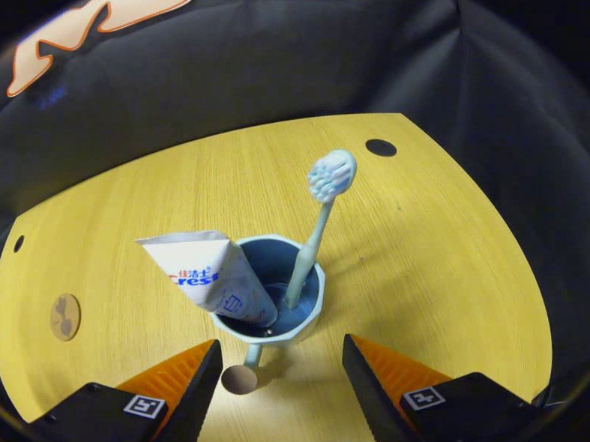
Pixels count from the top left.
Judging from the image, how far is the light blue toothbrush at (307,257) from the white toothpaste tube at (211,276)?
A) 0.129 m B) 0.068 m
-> B
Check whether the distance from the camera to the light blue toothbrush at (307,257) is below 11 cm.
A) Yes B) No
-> B
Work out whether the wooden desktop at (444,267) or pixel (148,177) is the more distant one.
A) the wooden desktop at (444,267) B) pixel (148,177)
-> B
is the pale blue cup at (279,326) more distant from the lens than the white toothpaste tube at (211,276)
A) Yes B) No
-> A
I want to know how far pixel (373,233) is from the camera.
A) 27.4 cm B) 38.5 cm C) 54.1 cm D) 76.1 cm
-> A
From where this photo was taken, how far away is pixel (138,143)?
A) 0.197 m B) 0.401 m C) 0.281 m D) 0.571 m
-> B
